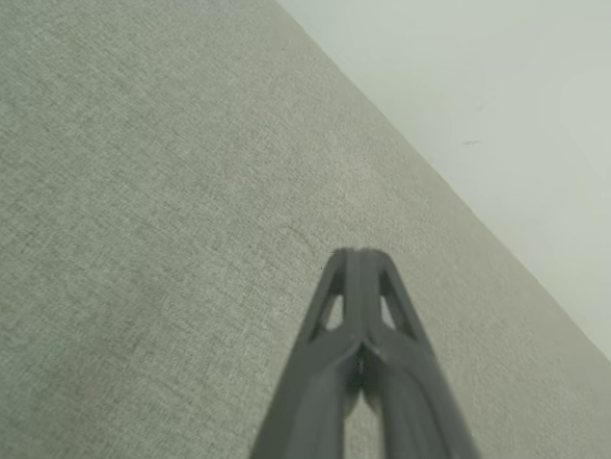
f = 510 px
Of the surface at (83, 39) and the surface at (79, 275), the shallower in depth is the surface at (79, 275).
In this image, the depth of the surface at (483, 130) is roughly 636 mm.
The distance from the camera to the surface at (244, 315) is 206 mm.
The surface at (194, 432) is at a depth of 170 mm.
The surface at (549, 215) and the surface at (194, 432) sit about 650 mm from each other.
The distance between the lens and the surface at (549, 215) is 688 mm.
